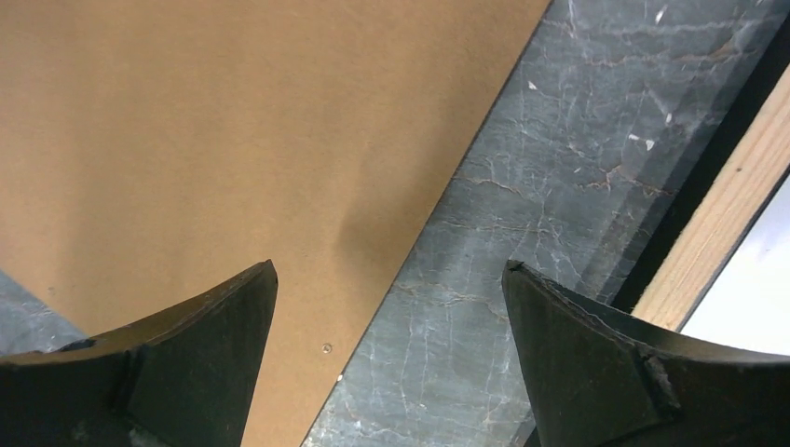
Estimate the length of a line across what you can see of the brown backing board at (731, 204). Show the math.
Actual size ≈ 1.5 cm
Edges: (709, 190), (752, 217)
Size in pixels = √((752 - 709)² + (217 - 190)²) = 51 px
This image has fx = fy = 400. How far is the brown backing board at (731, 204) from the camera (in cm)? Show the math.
Depth = focal length · actual size / size in pixels = 400 · 1.5 / 51 = 11.8 cm
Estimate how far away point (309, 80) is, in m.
0.178
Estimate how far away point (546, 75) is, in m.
0.151
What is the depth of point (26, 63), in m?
0.227
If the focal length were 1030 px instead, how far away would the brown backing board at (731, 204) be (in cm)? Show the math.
Depth = focal length · actual size / size in pixels = 1030 · 1.5 / 51 = 30.3 cm
